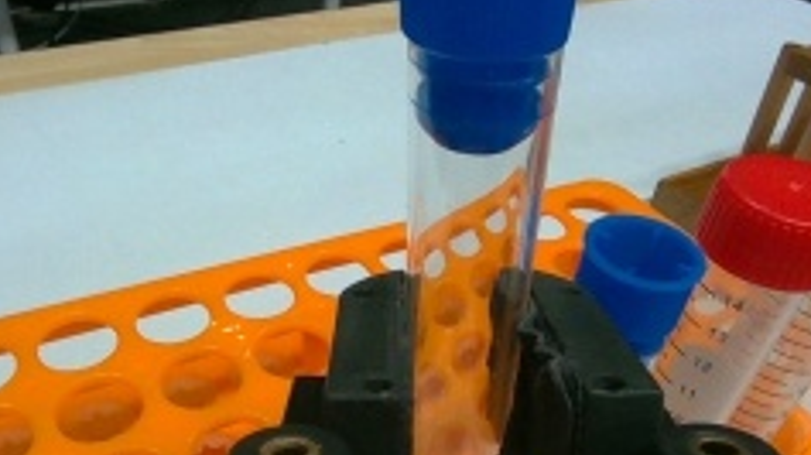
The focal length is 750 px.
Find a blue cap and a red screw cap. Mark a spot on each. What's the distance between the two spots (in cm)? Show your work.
Blue cap: pixel (645, 265), depth ≈ 8.9 cm
Red screw cap: pixel (781, 224), depth ≈ 9.9 cm
Difference in the image plane ≈ 2.2 cm
Depth difference = 9.9 - 8.9 = 1.0 cm
Straight-line distance = sqrt(difference in the image plane^2 + depth difference^2) = sqrt(2.2^2 + 1.0^2) = 2.4 cm
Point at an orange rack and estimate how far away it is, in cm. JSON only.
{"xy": [39, 425], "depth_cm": 15.6}
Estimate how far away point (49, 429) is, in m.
0.15
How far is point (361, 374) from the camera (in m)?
0.08
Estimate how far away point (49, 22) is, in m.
1.93
